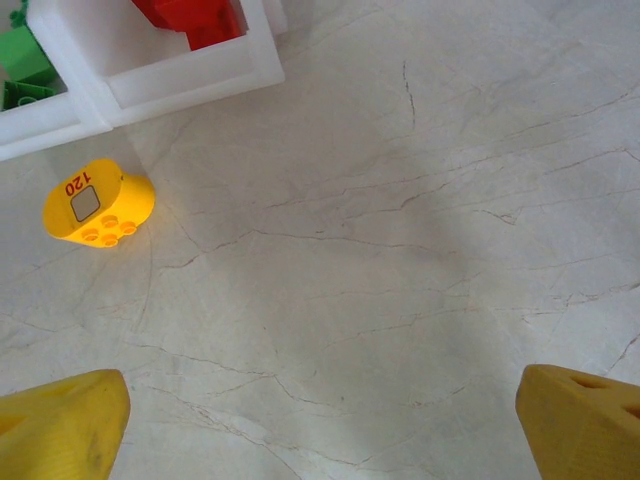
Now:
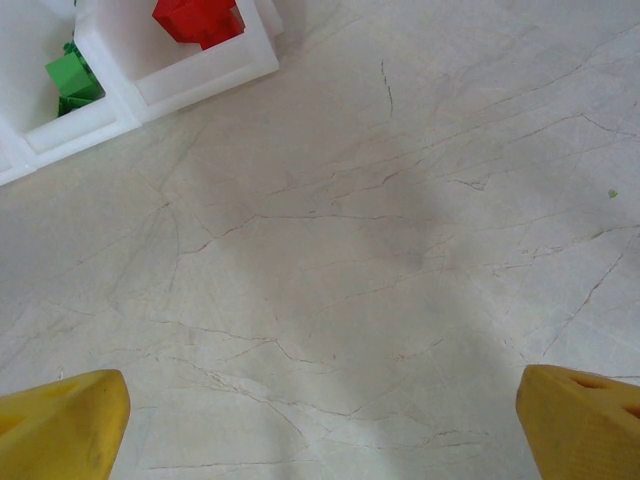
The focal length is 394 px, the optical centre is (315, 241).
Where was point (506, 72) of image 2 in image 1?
[544, 92]
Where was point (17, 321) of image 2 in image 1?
out of view
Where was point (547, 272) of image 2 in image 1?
[581, 322]
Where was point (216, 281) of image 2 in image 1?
[205, 303]
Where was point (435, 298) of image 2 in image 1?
[457, 341]
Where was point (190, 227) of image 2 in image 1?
[173, 237]
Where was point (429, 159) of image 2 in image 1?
[455, 183]
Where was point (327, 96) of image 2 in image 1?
[339, 98]
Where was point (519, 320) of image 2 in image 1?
hidden
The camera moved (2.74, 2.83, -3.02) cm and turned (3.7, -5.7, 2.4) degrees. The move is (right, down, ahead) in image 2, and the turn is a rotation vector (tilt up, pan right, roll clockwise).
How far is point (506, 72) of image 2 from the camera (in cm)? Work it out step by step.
In image 1: (544, 92)
Lens distortion: small
Corrected for the turn = (544, 92) rotated by (-3.7, 5.7, -2.4) degrees = (587, 101)
Parallax in x = 587 - 506 = 81 px
Pixels from centre = 587 - 315 = 272 px
Depth = (focal length * move right - pixels from centre * move ahead) / parallax = (394 * 2.74 - 272 * (-3.02)) / 81 = (1079.56 - (-821.44)) / 81 = 1901 / 81 = 23.5 cm
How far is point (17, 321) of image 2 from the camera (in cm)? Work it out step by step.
In image 1: out of view, so can't triangulate
Depth ≈ 34.1 cm
